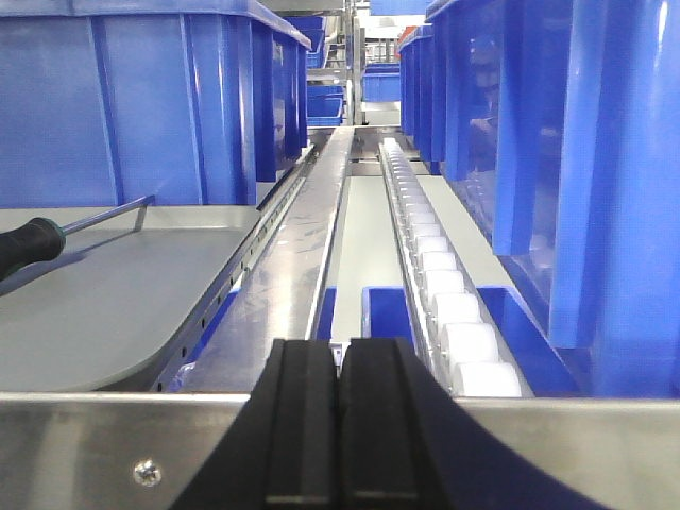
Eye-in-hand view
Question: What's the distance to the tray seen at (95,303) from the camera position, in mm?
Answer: ~274 mm

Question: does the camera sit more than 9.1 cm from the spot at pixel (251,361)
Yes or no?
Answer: yes

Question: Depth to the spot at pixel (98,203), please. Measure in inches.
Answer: ~16.4 in

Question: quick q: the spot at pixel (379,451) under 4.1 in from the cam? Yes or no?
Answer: yes

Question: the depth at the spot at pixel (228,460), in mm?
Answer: ~70 mm

